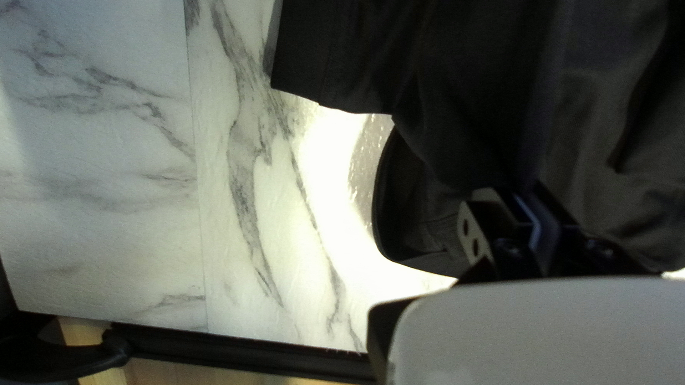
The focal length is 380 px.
- Would you say pixel x=311, y=201 lies more than 40 cm from where the camera is? Answer yes or no.
- no
- Check: pixel x=503, y=137 nearer than 8.7 cm to camera? Answer yes or no.
- no
- How far does the camera sit from pixel x=645, y=265 (centimeters)?
- approx. 23.9 cm
- I'm checking: pixel x=42, y=29 further than 30 cm from the camera? Answer yes or no.
- no
